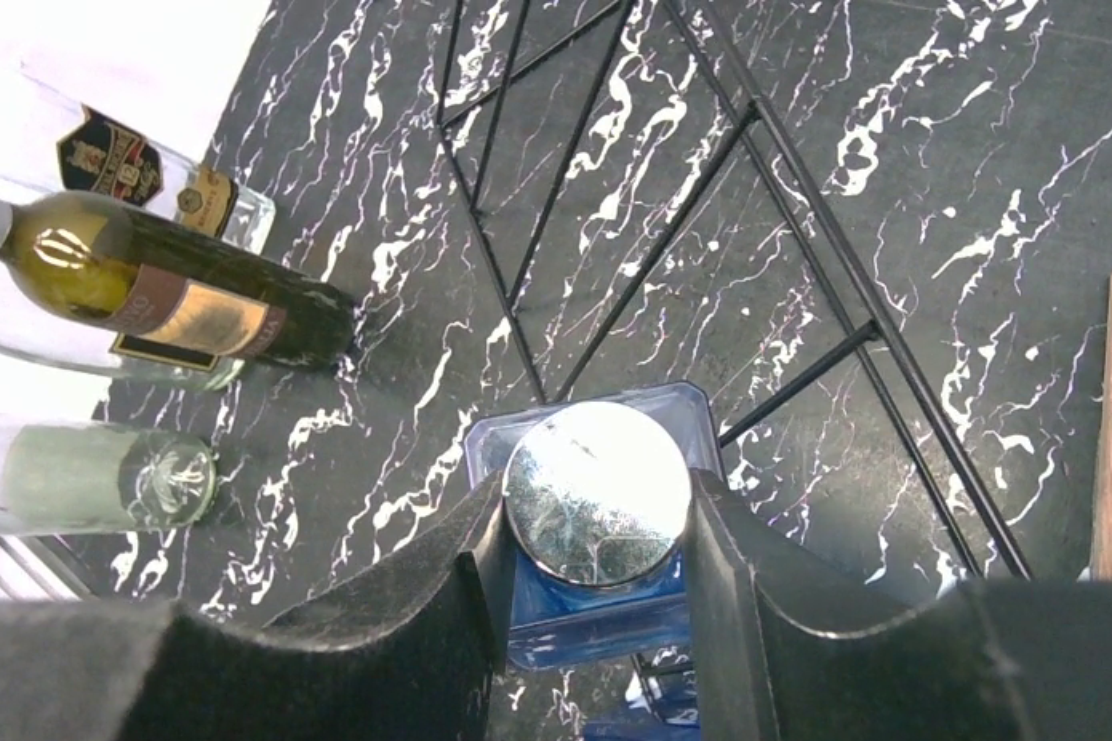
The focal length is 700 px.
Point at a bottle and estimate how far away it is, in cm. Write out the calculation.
Position in the image: (119, 271)
Edges: (114, 330), (159, 218)
Span in pixels = √((159 − 114)² + (330 − 218)²) = 121 px
Actual span ≈ 6.9 cm
Depth = focal length × actual span / span in pixels = 700 × 6.9 / 121 = 39.9 cm
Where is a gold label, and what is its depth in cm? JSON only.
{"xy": [208, 199], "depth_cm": 53.4}
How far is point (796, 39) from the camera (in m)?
0.44
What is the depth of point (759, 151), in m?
0.44
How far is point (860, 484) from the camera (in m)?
0.38
